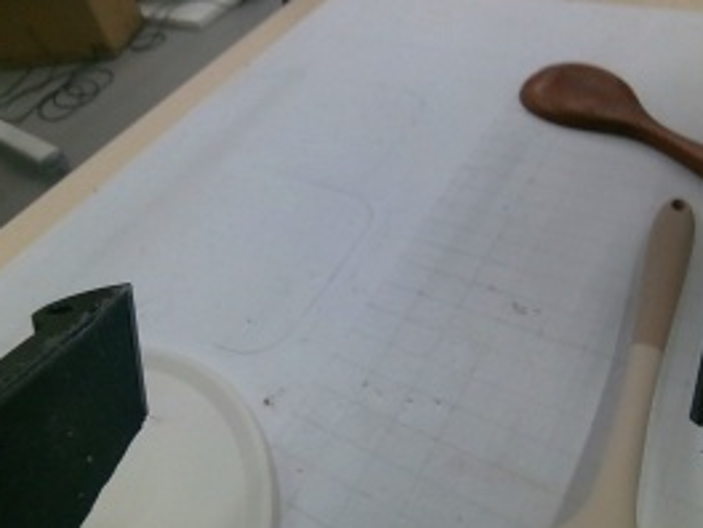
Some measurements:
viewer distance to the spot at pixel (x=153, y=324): 35.5 centimetres.
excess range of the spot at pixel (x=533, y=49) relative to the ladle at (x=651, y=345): 25.1 centimetres.
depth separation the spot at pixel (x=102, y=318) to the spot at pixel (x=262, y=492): 18.3 centimetres.
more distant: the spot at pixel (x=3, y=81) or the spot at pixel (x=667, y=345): The spot at pixel (x=3, y=81).
